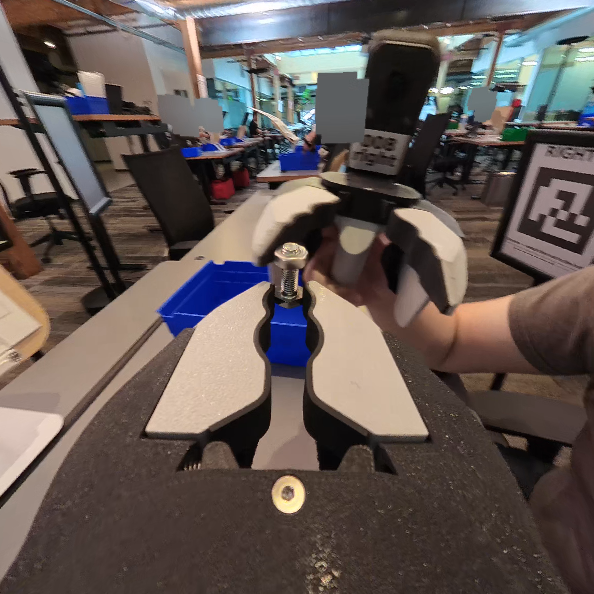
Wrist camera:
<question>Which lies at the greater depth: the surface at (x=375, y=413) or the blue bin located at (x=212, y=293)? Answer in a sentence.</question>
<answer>The more distant is the blue bin located at (x=212, y=293).</answer>
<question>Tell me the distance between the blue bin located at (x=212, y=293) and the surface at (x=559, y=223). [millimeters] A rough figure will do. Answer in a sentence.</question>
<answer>It comes to 785 mm.</answer>
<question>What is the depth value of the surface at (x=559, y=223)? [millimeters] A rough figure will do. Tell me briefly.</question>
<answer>619 mm, roughly.</answer>
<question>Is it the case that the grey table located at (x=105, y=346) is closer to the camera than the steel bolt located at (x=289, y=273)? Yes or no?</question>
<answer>No</answer>
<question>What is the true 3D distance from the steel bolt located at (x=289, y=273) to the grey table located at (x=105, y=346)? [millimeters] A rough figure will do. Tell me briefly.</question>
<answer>About 571 mm apart.</answer>
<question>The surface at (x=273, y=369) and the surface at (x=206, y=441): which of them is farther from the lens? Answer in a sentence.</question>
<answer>The surface at (x=273, y=369), it's more distant.</answer>
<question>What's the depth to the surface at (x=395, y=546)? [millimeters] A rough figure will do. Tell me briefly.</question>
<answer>Looks like 43 mm.</answer>
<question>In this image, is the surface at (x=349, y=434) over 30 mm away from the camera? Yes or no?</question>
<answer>Yes</answer>
